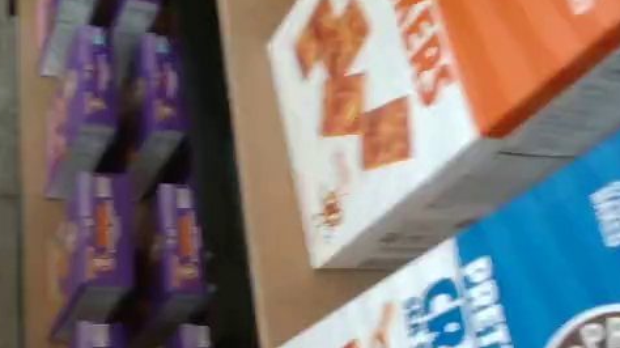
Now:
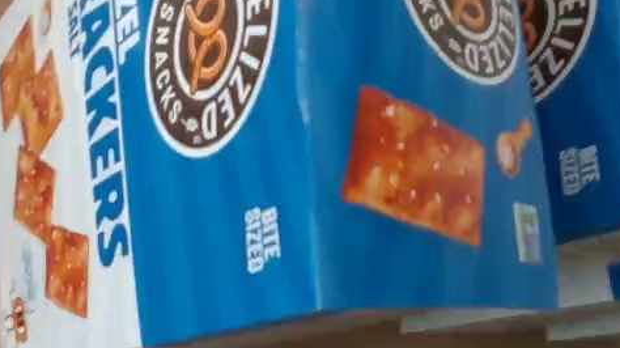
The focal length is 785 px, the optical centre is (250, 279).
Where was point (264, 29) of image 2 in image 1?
out of view
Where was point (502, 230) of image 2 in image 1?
out of view
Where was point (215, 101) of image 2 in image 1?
out of view
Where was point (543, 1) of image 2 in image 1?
out of view
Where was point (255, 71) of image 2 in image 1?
out of view
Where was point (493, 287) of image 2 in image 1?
out of view
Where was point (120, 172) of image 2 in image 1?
out of view
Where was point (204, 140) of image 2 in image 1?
out of view
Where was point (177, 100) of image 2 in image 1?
out of view
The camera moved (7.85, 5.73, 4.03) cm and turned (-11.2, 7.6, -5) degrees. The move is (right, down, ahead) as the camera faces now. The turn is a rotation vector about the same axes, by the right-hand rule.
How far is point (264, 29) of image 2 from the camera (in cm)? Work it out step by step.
In image 1: out of view, so can't triangulate
Depth ≈ 16.7 cm
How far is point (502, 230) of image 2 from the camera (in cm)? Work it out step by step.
In image 1: out of view, so can't triangulate
Depth ≈ 17.1 cm
